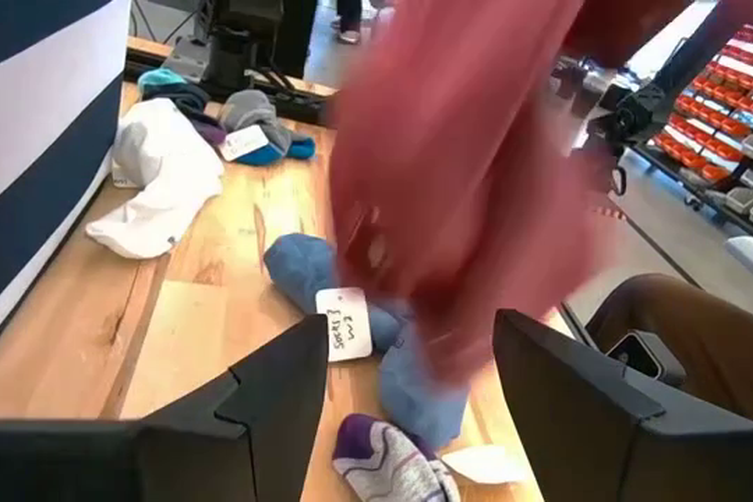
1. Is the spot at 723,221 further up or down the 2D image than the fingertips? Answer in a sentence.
The spot at 723,221 is further up in the 2D image.
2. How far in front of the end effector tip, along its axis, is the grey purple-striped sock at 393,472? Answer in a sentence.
The fingertips would draw level with the grey purple-striped sock at 393,472 after a forward move of 8.3 cm.
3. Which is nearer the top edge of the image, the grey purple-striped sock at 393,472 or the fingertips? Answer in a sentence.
The fingertips are closer to the top edge than the grey purple-striped sock at 393,472.
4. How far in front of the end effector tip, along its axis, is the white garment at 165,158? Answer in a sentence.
The fingertips would draw level with the white garment at 165,158 after a forward move of 29.0 cm.
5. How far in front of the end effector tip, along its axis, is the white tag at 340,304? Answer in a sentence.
The fingertips would draw level with the white tag at 340,304 after a forward move of 19.2 cm.
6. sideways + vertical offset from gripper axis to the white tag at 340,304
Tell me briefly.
Go 3.5 cm left and 8.6 cm down.
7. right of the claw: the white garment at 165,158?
No.
